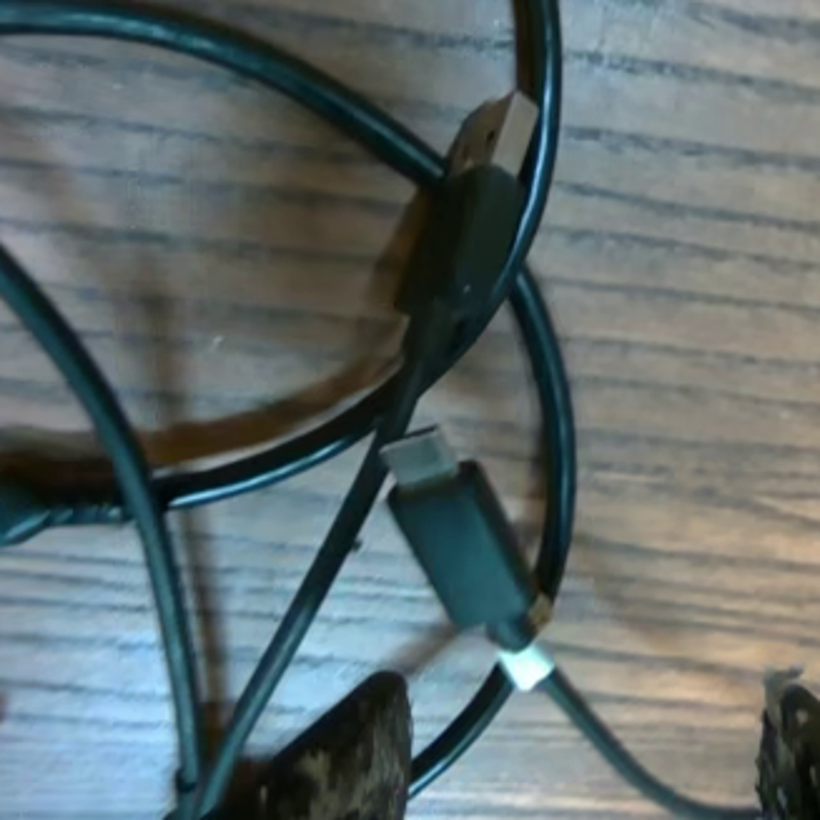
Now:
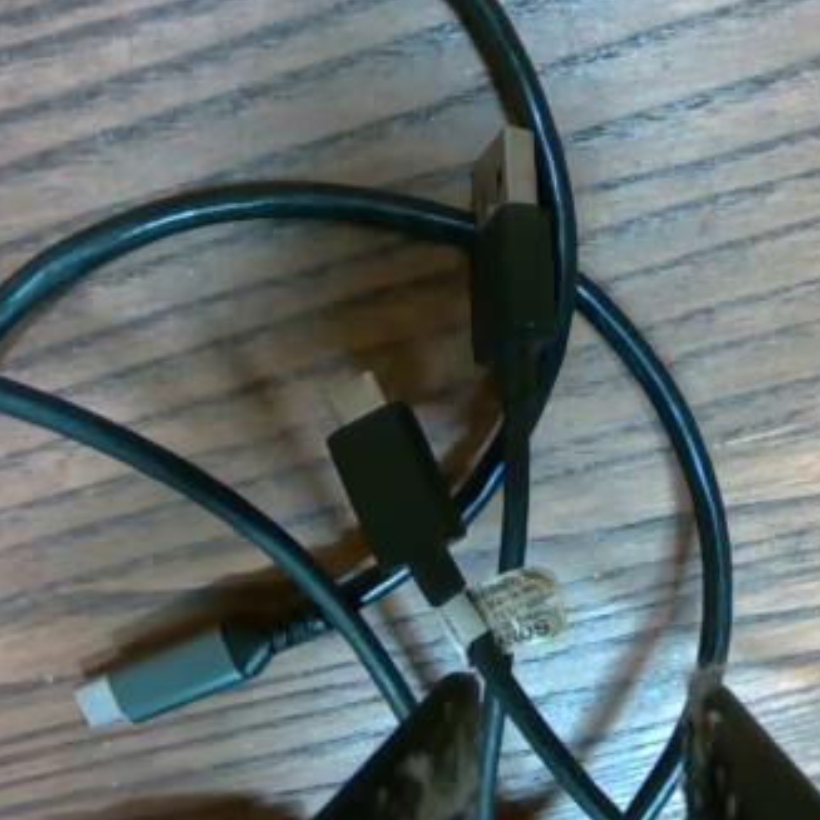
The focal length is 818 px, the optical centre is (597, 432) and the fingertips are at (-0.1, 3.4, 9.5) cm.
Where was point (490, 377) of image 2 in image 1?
[405, 327]
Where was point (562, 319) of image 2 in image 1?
[494, 298]
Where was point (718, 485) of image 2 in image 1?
[574, 509]
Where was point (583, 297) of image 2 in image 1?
[518, 285]
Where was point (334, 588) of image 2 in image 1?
[148, 480]
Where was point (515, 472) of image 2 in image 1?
[391, 429]
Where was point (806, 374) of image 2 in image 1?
[687, 437]
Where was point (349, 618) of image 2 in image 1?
[154, 518]
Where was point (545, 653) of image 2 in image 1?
[340, 616]
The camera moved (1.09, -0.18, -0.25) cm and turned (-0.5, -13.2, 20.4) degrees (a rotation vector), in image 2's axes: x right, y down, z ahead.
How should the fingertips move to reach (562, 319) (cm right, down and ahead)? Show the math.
In image 1: (494, 298)
Lens distortion: small
With the camera's turn undone = (494, 298) rotated by (0.5, 13.2, -20.4) degrees = (638, 303)
Disparity in x = 638 - 562 = 76 px
Pixels from centre = 638 - 597 = 41 px
Depth = (focal length * move right - pixels from centre * move ahead) / disparity = (818 * 1.09 - 41 * (-0.25)) / 76 = (891.62 - (-10.25)) / 76 = 901.87 / 76 = 11.9 cm
Right of the camera = (x - centre x) * depth / focal length = (562 - 597) * 11.9 / 818 = -0.5 cm
Down from the camera = (y - centre y) * depth / focal length = (319 - 432) * 11.9 / 818 = -1.6 cm
Offset = (right, down, depth) - fingertips = (-0.5, -1.6, 11.9) - (-0.1, 3.4, 9.5) = (-0.4, -5.0, 2.4) cm
Is that point where the fingertips would close? no
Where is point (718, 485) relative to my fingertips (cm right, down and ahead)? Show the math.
In image 1: (574, 509)
Lens distortion: small
With the camera's turn undone = (574, 509) rotated by (0.5, 13.2, -20.4) degrees = (789, 473)
Disparity in x = 789 - 718 = 71 px
Pixels from centre = 789 - 597 = 192 px
Depth = (focal length * move right - pixels from centre * move ahead) / disparity = (818 * 1.09 - 192 * (-0.25)) / 71 = (891.62 - (-48)) / 71 = 939.62 / 71 = 13.2 cm
Right of the camera = (x - centre x) * depth / focal length = (718 - 597) * 13.2 / 818 = 2.0 cm
Down from the camera = (y - centre y) * depth / focal length = (485 - 432) * 13.2 / 818 = 0.9 cm
Offset = (right, down, depth) - fingertips = (2.0, 0.9, 13.2) - (-0.1, 3.4, 9.5) = (2.1, -2.5, 3.7) cm
Is that point where the fingertips would close? no
